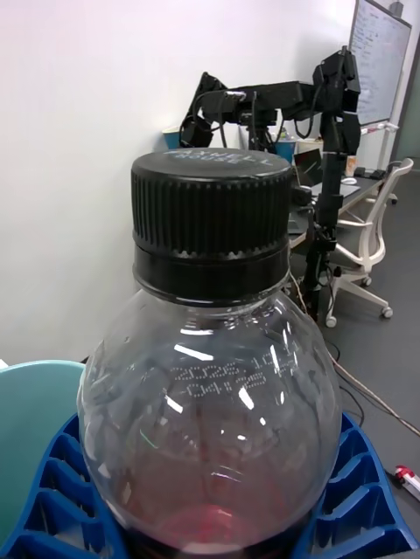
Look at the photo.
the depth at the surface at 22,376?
1.0 feet
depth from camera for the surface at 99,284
5.6 feet
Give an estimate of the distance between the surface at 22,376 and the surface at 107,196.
4.6 feet
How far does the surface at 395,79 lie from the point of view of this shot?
11.7 feet
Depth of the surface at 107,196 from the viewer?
5.2 feet
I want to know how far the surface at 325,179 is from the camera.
1.8 feet
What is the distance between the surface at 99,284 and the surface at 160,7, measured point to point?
4.3 feet
